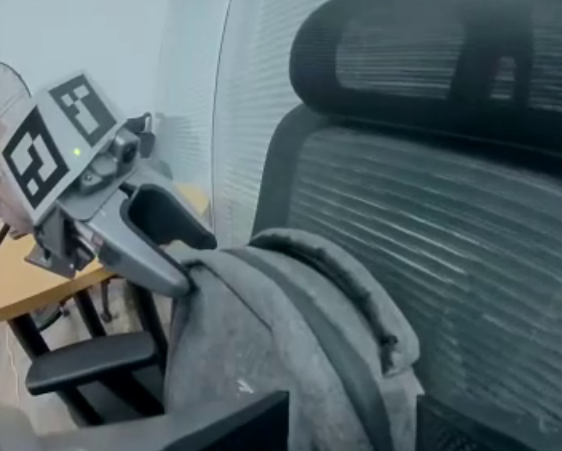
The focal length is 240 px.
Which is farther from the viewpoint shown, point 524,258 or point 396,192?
point 396,192

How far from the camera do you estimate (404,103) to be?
7.60 inches

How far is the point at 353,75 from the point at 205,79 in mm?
794

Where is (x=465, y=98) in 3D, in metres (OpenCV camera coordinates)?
(0.130, -0.105, 0.144)

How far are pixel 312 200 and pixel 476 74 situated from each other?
0.229 m

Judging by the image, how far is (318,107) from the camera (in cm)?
27.4

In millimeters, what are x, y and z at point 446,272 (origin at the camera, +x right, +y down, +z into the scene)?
(140, 36, 171)

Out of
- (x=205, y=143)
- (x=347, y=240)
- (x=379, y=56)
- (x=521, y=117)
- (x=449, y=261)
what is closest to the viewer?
(x=521, y=117)

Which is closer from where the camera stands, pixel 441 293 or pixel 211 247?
pixel 441 293

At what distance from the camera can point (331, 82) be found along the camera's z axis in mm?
245

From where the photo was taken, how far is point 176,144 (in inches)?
48.11

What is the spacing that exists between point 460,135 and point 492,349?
184mm

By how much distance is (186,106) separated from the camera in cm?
104.5

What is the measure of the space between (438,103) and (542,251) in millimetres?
143

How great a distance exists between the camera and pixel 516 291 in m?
0.119

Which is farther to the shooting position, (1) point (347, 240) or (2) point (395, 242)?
(1) point (347, 240)

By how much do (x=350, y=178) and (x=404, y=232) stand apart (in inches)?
3.67

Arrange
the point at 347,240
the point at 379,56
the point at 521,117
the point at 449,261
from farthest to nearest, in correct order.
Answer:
the point at 347,240 → the point at 379,56 → the point at 449,261 → the point at 521,117

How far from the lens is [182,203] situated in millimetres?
241

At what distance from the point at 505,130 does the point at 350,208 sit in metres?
0.171

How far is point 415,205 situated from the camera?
201mm

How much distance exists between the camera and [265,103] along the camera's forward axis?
585mm

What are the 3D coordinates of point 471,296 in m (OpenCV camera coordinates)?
(0.154, 0.053, 0.150)
